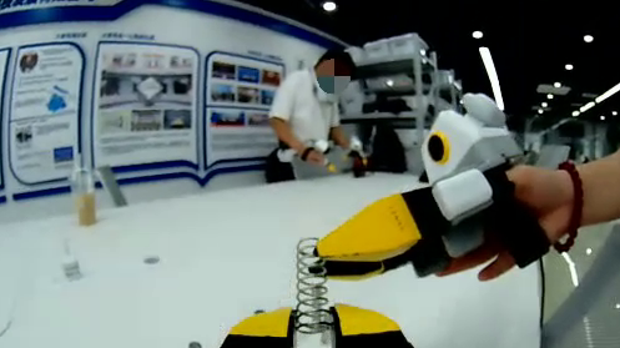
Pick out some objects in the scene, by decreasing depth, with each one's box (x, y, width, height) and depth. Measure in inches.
1. gray metal shelf: [342, 51, 96, 90]; 99.2 in
2. gray mesh chair: [291, 147, 61, 33]; 62.8 in
3. clear plastic bottle: [71, 155, 25, 71]; 23.1 in

